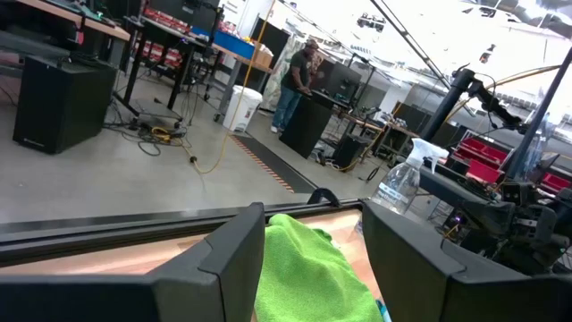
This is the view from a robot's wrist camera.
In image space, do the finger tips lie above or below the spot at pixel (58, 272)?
above
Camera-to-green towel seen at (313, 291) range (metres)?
0.396 m
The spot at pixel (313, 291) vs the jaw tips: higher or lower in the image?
lower
